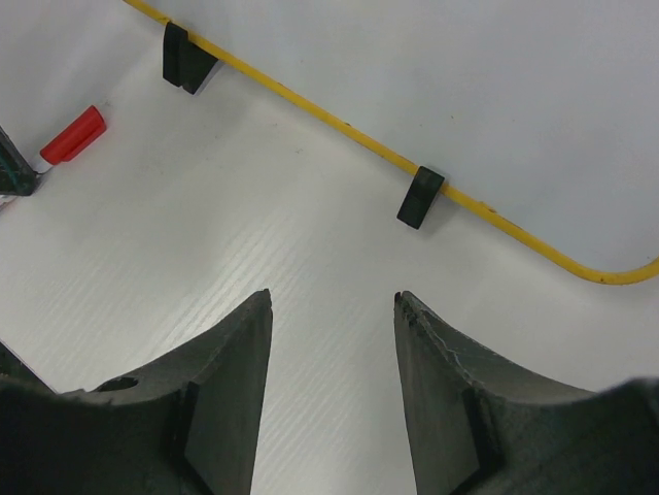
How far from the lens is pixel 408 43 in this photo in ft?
0.61

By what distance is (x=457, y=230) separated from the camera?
0.23 metres

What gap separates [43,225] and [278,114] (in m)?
0.15

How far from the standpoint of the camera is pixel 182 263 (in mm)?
245

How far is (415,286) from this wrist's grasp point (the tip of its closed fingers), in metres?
0.09

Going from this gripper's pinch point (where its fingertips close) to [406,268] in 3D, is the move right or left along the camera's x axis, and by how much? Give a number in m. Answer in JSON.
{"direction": "right", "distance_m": 0.039}

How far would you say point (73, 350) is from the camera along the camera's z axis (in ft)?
0.79

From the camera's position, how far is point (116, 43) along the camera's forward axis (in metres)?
0.28

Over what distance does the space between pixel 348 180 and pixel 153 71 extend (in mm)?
141

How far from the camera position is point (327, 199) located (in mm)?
245

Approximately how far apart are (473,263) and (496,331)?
3.6 cm

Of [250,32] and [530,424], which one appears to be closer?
[530,424]

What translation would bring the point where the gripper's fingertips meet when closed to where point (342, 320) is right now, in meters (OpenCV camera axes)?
(0.006, 0.020, 0.080)

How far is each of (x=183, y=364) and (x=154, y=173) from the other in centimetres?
19.9

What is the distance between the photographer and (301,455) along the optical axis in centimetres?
21.8

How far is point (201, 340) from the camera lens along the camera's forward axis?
99 mm

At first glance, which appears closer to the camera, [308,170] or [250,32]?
[250,32]

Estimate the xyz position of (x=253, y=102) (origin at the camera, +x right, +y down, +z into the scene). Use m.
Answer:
(-0.044, -0.085, 0.262)

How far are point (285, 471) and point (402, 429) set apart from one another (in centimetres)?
6.1

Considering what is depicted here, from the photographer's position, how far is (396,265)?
233 millimetres

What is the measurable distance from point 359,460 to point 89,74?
275 mm

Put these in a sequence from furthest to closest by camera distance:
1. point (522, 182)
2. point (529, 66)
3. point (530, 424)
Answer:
point (522, 182), point (529, 66), point (530, 424)

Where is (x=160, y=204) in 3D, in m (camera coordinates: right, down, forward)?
(-0.096, -0.024, 0.254)

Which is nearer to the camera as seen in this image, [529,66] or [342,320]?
[529,66]

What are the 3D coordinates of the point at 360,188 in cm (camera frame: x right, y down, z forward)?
(1.7, -3.2, 24.4)

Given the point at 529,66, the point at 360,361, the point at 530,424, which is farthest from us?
the point at 360,361

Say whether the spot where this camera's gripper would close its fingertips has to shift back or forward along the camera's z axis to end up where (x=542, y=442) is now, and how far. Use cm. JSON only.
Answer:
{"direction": "back", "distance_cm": 10.1}
